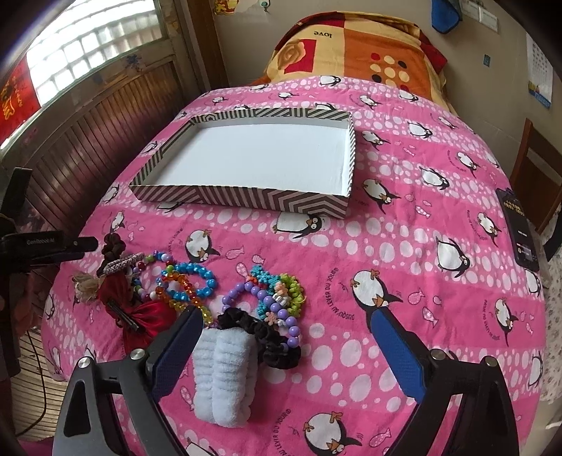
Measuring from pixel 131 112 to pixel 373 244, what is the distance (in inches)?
27.91

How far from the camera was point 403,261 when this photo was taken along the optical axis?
0.668 feet

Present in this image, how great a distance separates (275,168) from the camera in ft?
0.971

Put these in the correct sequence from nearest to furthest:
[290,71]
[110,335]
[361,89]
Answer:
[110,335]
[361,89]
[290,71]

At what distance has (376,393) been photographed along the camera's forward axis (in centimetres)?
14.1

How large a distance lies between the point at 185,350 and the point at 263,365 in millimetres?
103

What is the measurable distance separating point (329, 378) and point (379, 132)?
0.394m

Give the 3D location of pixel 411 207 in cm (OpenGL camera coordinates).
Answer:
(16.5, 5.3, -23.9)

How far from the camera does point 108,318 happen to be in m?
0.198

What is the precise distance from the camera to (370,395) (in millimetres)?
141

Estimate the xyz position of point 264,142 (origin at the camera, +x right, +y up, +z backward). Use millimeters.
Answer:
(-31, 181, -337)

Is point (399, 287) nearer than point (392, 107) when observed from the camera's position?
Yes

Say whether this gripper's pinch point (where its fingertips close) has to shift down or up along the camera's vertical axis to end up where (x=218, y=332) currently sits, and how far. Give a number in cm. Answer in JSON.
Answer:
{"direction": "down", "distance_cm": 3.0}

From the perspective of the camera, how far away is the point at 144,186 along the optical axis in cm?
26.2

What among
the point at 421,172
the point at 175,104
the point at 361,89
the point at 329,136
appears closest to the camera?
the point at 421,172

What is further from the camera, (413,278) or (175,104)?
(175,104)

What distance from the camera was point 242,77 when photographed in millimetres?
691

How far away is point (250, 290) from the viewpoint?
0.200 m

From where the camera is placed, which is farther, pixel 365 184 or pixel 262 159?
pixel 262 159

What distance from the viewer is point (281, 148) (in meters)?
0.323

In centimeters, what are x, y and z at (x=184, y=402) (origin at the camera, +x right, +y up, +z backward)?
(-9.2, -14.3, -14.8)

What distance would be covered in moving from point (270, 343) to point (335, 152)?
28.6cm

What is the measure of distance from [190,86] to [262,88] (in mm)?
376

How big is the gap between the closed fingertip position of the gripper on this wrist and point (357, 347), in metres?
0.089

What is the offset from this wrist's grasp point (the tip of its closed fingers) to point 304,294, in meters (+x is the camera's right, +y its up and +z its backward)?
(0.019, -0.007, -0.070)

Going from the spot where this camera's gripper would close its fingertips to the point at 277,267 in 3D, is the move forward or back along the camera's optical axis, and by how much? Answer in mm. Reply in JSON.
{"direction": "forward", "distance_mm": 87}

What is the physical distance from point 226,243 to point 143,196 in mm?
184
